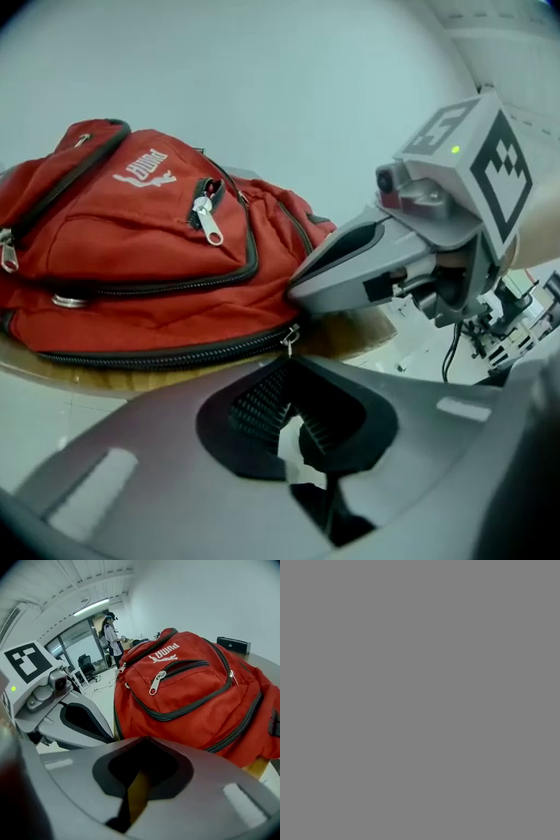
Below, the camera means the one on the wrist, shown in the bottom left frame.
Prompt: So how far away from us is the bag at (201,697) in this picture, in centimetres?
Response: around 11.2 centimetres

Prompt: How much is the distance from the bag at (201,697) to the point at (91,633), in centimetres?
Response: around 499.8 centimetres

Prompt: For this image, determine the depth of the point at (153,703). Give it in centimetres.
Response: around 13.1 centimetres

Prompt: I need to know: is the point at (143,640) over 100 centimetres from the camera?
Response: yes

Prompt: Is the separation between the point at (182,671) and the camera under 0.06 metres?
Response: no

